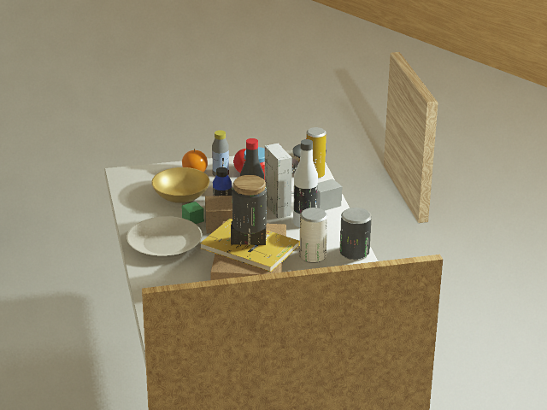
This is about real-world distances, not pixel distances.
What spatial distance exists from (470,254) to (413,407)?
1810 millimetres

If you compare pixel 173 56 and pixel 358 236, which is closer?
pixel 358 236

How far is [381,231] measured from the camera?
184.83 inches

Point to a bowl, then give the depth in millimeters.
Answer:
(180,184), 3390 millimeters

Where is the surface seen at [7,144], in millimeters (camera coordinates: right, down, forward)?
(-1107, -250, 5270)

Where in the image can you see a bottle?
(304, 182)

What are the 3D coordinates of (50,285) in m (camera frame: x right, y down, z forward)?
(-0.768, 0.278, 4.371)

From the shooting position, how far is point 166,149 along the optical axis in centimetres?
524.2

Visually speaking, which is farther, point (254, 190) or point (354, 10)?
point (354, 10)

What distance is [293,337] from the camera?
2648 millimetres

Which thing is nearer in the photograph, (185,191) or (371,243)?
(185,191)

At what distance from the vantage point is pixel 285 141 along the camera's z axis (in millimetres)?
5316

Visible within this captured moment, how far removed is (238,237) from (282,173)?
265mm

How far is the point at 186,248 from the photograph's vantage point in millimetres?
3114

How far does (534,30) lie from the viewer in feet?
18.81

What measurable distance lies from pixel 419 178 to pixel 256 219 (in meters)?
1.82

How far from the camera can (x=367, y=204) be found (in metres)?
4.87

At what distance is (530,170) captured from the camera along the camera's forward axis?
511.4 centimetres

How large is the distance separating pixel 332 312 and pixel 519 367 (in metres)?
1.53
